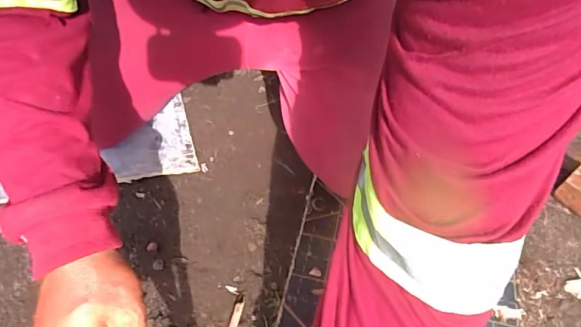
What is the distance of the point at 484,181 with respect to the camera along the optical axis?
193 millimetres

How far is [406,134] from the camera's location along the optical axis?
206 mm

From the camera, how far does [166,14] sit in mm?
485

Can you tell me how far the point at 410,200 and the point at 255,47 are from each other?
31.9 centimetres

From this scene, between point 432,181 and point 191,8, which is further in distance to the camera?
point 191,8

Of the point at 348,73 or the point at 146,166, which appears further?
the point at 146,166

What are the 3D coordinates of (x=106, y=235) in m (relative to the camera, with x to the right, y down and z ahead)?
(-0.138, 0.055, 0.330)

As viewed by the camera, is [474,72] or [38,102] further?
[38,102]

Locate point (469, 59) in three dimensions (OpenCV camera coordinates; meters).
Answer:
(0.073, -0.042, 0.176)

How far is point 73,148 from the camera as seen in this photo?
1.111 ft

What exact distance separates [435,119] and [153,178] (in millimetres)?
467

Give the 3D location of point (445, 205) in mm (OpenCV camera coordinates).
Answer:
(73, 20, 203)

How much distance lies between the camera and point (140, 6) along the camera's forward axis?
489 millimetres

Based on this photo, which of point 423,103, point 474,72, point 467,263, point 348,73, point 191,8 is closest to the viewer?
point 474,72

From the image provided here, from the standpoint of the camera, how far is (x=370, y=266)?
264 mm

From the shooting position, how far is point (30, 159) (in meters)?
0.32

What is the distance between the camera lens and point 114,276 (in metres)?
0.32

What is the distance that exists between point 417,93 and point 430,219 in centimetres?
6.1

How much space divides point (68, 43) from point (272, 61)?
20.1 centimetres

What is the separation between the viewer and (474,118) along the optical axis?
0.18 meters

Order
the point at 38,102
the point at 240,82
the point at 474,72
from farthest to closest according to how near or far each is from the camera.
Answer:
the point at 240,82
the point at 38,102
the point at 474,72

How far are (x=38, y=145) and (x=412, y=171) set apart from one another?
0.863 feet

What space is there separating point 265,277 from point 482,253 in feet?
1.13
